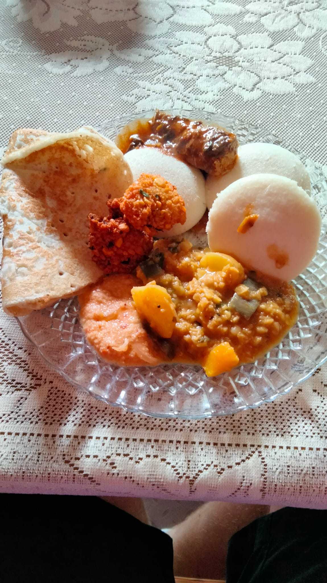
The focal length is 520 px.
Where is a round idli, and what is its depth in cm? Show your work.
Location: (266, 225)
Edge pixels: (213, 204), (317, 246)
Size in the image = √((317 - 213)² + (246 - 204)²) = 112 px
Physical size ≈ 7.4 cm
Depth = focal length · physical size / size in the image = 520 · 7.4 / 112 = 34.4 cm
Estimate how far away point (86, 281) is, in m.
0.35
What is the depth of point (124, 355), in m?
0.32
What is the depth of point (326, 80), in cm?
49.3
